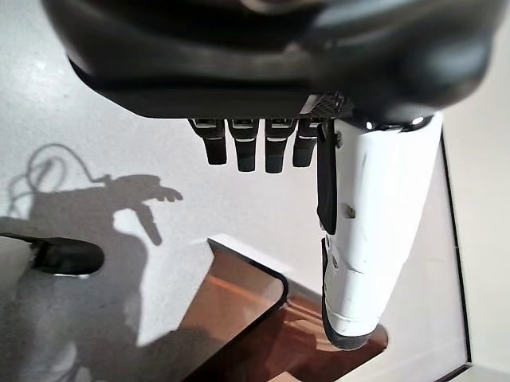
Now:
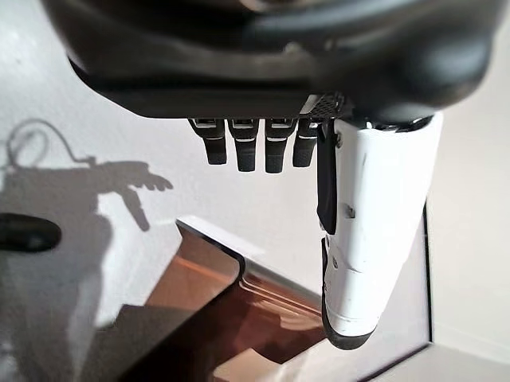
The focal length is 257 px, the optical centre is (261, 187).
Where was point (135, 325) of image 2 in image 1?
[172, 346]
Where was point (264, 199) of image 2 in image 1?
[290, 216]
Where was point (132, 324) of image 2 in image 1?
[170, 345]
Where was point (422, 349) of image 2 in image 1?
[461, 371]
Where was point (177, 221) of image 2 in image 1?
[208, 240]
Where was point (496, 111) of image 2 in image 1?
out of view
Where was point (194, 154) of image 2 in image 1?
[223, 175]
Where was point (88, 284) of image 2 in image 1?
[128, 305]
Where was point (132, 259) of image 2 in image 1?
[169, 280]
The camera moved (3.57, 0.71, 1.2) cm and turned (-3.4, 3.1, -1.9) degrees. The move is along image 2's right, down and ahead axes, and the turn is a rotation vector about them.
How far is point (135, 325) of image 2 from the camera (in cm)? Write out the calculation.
In image 1: (172, 346)
Lens distortion: small
With the camera's turn undone = (172, 346) rotated by (3.4, -3.1, 1.9) degrees = (154, 325)
Parallax in x = 154 - 135 = 19 px
Pixels from centre = 154 - 261 = -107 px
Depth = (focal length * move right - pixels from centre * move ahead) / parallax = (257 * 3.57 - (-107) * 1.2) / 19 = (917.49 - (-128.4)) / 19 = 1045.89 / 19 = 55.0 cm
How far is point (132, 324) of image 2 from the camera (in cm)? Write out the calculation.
In image 1: (170, 345)
Lens distortion: small
With the camera's turn undone = (170, 345) rotated by (3.4, -3.1, 1.9) degrees = (152, 324)
Parallax in x = 152 - 132 = 20 px
Pixels from centre = 152 - 261 = -109 px
Depth = (focal length * move right - pixels from centre * move ahead) / parallax = (257 * 3.57 - (-109) * 1.2) / 20 = (917.49 - (-130.8)) / 20 = 1048.29 / 20 = 52.4 cm
